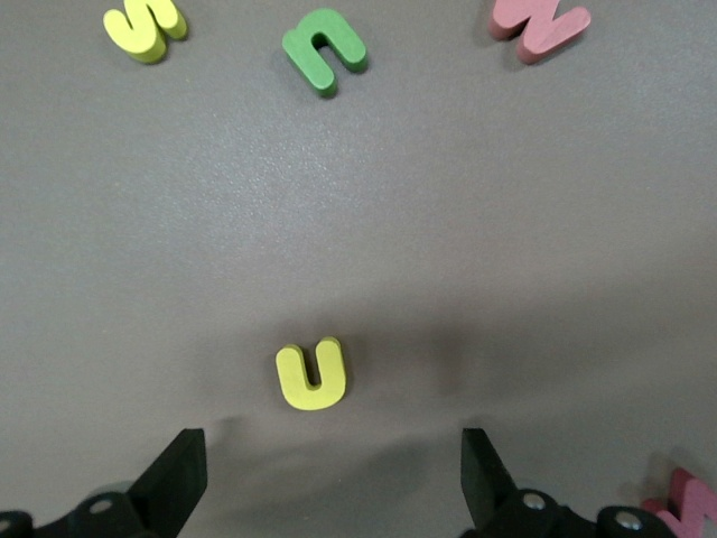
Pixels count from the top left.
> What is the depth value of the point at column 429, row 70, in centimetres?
approx. 16 centimetres
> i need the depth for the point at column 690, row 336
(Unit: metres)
approx. 0.16 metres
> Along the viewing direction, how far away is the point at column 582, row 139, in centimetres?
approx. 16 centimetres
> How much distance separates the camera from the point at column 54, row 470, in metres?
approx. 0.16 metres
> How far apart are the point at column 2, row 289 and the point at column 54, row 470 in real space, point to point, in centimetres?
approx. 7 centimetres
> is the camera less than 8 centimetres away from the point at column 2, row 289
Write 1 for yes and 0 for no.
0
